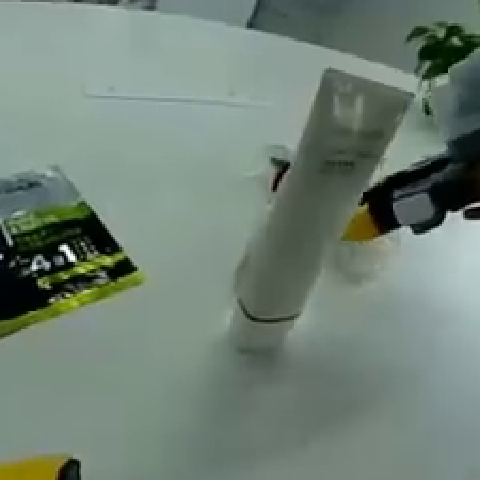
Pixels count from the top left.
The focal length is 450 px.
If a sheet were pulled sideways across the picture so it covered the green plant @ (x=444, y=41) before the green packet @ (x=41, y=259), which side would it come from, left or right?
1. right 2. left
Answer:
1
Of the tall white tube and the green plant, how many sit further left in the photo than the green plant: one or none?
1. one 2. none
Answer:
1
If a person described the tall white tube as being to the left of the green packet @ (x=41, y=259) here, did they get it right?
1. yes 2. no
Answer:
2
